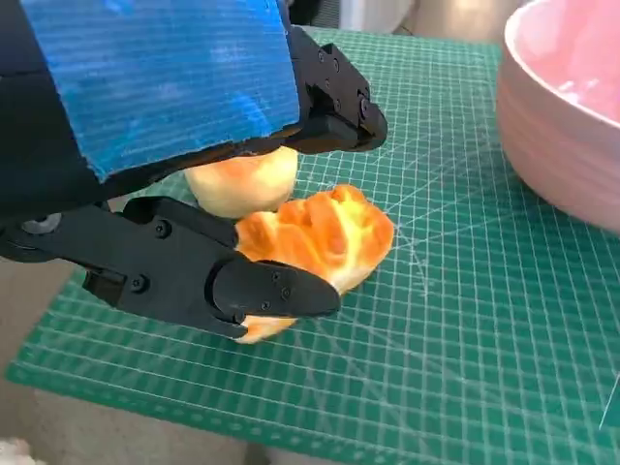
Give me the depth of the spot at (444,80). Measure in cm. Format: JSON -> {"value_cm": 37}
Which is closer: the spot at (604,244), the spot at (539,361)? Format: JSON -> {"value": "spot at (539,361)"}
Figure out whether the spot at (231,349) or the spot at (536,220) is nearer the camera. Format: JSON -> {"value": "spot at (231,349)"}
